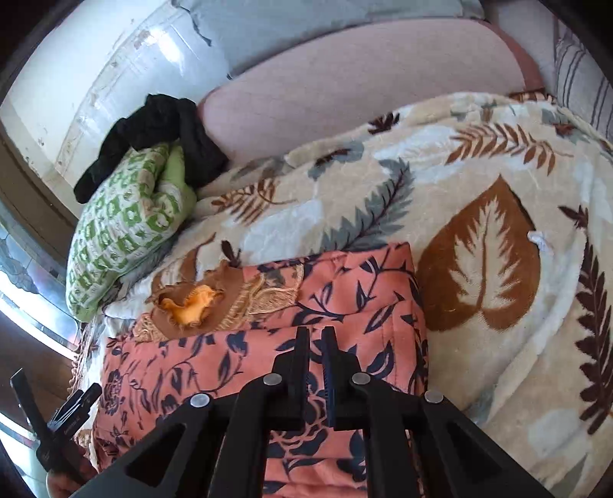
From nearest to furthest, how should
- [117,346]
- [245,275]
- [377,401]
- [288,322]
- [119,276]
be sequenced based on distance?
[377,401]
[288,322]
[245,275]
[117,346]
[119,276]

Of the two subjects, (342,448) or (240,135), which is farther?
(240,135)

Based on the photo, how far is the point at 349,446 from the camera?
0.111 metres

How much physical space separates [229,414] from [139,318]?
0.321 m

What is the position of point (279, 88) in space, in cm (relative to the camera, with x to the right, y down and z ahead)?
(-5.2, -29.9, 30.0)

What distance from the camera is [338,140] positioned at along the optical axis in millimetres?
329

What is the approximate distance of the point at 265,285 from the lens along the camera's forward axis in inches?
9.03

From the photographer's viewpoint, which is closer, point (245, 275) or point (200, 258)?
point (245, 275)

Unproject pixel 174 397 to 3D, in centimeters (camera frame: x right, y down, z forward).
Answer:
(-13.2, 12.3, 17.6)

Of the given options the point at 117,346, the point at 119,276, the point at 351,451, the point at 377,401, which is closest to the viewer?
the point at 377,401

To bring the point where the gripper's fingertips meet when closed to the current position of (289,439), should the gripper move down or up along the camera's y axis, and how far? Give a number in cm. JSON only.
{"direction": "down", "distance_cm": 7.9}

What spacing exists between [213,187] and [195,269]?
17.7cm

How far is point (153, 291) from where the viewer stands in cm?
33.1

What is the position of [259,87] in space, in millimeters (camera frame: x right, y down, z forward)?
(-88, -313, 308)

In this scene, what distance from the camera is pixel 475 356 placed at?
0.411 feet

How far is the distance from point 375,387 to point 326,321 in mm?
96

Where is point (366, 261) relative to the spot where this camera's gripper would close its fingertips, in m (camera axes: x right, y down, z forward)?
(0.040, -0.043, 0.042)

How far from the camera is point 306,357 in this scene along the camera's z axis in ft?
0.313

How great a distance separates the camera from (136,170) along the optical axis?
31.9cm

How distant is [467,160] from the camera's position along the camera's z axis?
210mm

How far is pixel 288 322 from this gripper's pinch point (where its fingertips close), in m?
0.060

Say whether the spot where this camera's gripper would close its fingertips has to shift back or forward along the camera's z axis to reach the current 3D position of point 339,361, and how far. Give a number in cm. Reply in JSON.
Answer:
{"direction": "back", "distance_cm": 3.8}

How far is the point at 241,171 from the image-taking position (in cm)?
37.4

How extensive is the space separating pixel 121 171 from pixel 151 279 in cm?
24.3

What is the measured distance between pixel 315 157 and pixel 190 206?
9.46 inches

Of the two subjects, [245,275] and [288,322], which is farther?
[245,275]

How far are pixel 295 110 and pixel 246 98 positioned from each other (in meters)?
0.097
